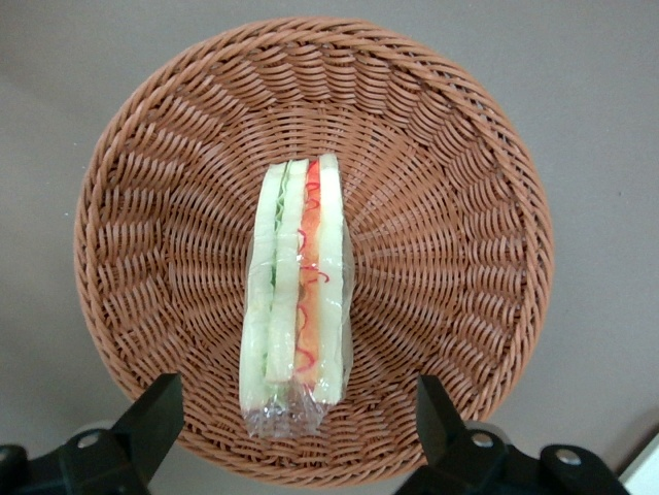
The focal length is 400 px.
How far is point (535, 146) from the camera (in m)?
0.27
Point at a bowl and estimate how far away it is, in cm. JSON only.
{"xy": [453, 205], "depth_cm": 27.2}
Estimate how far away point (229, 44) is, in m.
0.22
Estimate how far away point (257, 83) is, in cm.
24.6
